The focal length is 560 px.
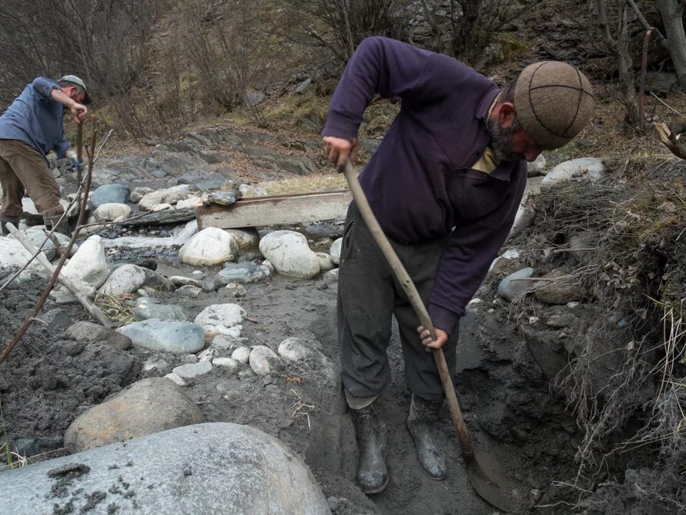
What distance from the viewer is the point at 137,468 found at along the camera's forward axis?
1613 millimetres

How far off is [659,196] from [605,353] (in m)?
0.88

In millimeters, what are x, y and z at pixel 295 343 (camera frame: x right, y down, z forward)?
(-270, 495, 3202)

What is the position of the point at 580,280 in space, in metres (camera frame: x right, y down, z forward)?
(1.37, 0.13, 3.22)

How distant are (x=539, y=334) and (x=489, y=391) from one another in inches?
20.7

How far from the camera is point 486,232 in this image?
2.49m

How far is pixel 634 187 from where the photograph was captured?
374 cm

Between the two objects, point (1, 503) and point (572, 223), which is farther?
point (572, 223)

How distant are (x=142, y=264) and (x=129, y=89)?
27.9ft

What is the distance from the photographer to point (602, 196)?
12.5ft

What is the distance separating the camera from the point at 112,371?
2.62 m

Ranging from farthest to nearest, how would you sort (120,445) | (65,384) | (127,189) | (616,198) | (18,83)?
(18,83)
(127,189)
(616,198)
(65,384)
(120,445)

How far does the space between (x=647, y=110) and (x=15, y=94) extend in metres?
13.1

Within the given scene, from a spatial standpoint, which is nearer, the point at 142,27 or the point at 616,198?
the point at 616,198

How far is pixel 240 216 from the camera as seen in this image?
5.67 meters

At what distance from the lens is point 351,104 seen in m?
2.13

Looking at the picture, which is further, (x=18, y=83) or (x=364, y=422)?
(x=18, y=83)

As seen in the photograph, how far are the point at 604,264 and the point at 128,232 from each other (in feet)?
17.2

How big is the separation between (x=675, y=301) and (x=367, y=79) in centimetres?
158

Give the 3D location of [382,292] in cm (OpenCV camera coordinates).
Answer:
(19, 17, 273)

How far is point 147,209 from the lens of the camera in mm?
7019

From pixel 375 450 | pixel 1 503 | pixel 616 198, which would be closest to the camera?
pixel 1 503

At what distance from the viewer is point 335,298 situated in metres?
4.21
